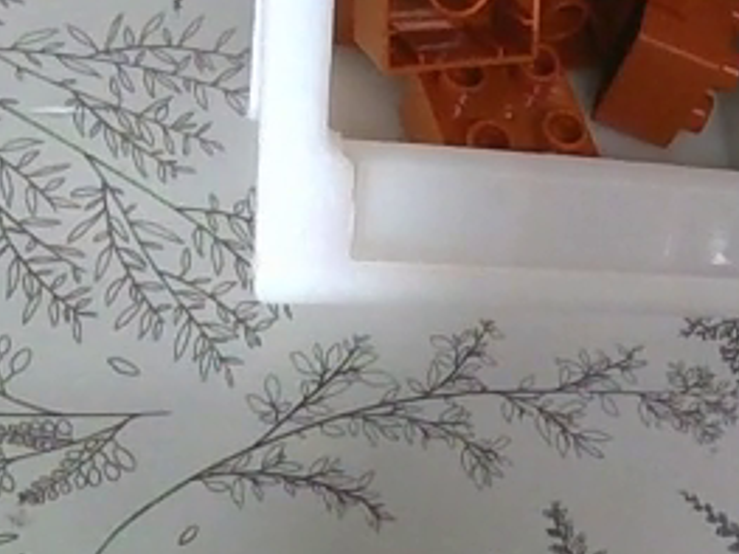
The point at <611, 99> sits 0.240m from the camera.
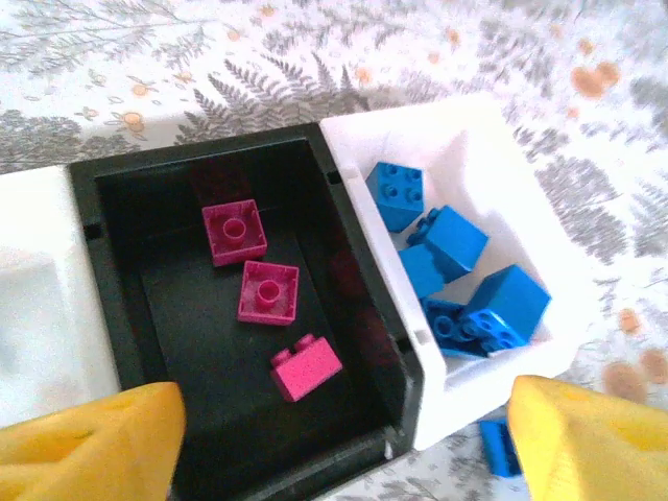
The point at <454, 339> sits 0.260m from the camera.
